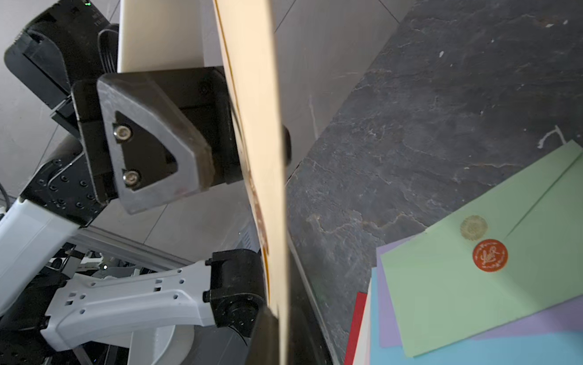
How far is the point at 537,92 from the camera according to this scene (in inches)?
12.39

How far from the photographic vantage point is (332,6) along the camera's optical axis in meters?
0.578

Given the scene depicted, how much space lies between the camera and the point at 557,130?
0.288m

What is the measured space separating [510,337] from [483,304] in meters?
0.029

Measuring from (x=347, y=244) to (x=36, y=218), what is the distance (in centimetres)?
35.8

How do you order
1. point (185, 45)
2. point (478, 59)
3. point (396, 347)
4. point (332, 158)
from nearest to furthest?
point (185, 45)
point (396, 347)
point (478, 59)
point (332, 158)

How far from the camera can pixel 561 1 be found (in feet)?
1.072

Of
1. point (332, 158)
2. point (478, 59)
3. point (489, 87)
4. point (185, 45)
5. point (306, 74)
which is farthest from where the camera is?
point (306, 74)

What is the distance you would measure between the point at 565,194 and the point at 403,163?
176mm

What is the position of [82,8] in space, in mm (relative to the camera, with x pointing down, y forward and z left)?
(-118, 202, 152)

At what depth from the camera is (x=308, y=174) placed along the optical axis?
59.7 centimetres

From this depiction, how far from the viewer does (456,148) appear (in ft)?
1.198

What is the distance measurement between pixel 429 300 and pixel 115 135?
1.063ft

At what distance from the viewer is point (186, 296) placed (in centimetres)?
37.8

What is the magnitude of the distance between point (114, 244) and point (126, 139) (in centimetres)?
63.8

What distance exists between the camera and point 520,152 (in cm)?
30.8

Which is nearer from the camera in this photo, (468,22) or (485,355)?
(485,355)

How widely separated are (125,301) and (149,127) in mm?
327

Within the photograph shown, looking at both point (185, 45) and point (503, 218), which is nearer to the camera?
point (185, 45)

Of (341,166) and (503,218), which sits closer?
(503,218)

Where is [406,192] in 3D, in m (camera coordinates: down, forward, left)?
(0.011, 0.400, -0.151)

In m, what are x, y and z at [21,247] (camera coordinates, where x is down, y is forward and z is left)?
(0.052, 0.266, 0.241)

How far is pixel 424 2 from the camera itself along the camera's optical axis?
51.9 centimetres
